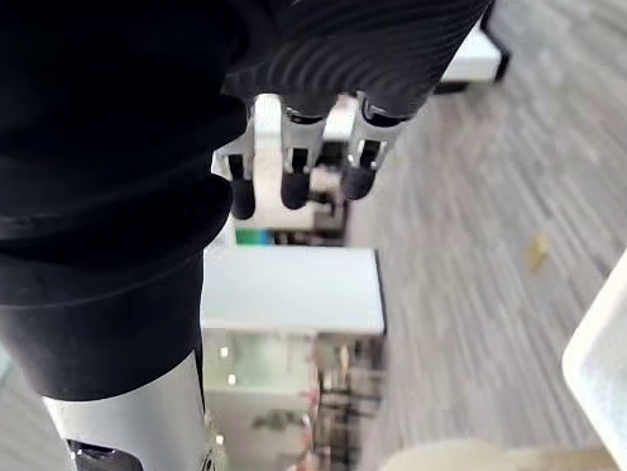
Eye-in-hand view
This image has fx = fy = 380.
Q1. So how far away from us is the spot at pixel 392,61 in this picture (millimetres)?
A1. 78 millimetres

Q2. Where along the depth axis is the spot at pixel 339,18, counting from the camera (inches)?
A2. 2.5 inches

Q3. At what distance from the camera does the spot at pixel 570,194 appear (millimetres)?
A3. 1350 millimetres

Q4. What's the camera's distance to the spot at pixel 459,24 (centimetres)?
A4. 7.3 centimetres

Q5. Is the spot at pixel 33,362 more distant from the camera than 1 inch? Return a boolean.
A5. true

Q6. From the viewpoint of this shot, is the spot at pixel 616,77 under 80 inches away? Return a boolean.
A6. true

